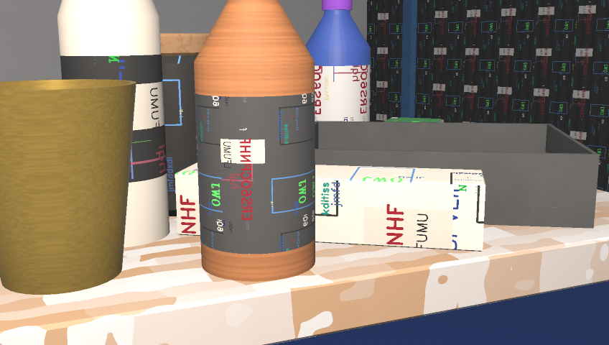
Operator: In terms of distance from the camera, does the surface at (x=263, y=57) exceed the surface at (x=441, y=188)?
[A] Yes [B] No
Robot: B
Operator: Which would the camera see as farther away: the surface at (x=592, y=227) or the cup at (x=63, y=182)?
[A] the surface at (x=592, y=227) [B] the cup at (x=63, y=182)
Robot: A
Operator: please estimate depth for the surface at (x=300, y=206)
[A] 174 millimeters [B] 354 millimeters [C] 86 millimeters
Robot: B
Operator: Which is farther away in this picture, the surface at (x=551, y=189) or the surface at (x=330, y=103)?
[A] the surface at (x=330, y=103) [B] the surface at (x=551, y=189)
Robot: A
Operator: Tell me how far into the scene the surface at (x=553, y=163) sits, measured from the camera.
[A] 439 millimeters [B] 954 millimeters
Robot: A
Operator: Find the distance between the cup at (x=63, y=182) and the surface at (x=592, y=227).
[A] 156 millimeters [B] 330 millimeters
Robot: B
